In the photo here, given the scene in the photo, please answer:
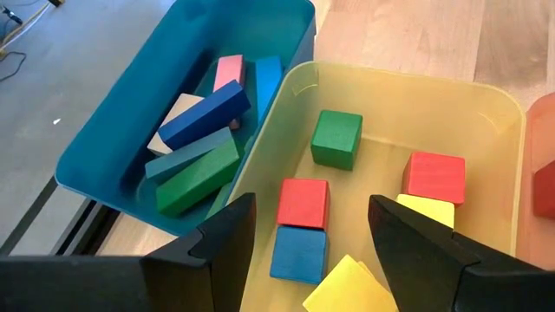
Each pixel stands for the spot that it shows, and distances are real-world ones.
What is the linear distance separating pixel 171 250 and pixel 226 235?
0.54 inches

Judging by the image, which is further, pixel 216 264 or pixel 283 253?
pixel 283 253

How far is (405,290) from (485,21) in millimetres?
275

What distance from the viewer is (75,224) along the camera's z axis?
215mm

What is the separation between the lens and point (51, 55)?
1918 millimetres

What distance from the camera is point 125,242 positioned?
22.3 cm

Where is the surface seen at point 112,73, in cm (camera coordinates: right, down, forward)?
(-102.3, -52.6, 169.6)

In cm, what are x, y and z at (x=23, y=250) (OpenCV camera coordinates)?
(-115.1, 40.7, 124.9)

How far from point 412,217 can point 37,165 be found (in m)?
1.917

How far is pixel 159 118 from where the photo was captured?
249 millimetres

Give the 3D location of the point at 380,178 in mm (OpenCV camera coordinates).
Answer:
(72, 14, 202)

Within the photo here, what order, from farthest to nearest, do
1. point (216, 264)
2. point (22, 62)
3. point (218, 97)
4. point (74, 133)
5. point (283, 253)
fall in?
point (22, 62) > point (74, 133) > point (218, 97) > point (283, 253) > point (216, 264)

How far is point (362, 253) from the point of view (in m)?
0.182

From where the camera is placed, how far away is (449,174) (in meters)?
0.162

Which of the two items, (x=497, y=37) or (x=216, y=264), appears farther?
(x=497, y=37)

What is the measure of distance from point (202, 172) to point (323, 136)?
9.0 centimetres

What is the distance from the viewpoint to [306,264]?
0.519 ft

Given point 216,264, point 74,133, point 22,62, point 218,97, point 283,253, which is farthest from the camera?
point 22,62

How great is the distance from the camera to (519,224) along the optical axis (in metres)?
0.171

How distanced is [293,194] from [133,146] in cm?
14.4

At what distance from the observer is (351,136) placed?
187mm

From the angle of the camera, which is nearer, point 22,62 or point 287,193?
point 287,193

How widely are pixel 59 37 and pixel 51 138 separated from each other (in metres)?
0.947
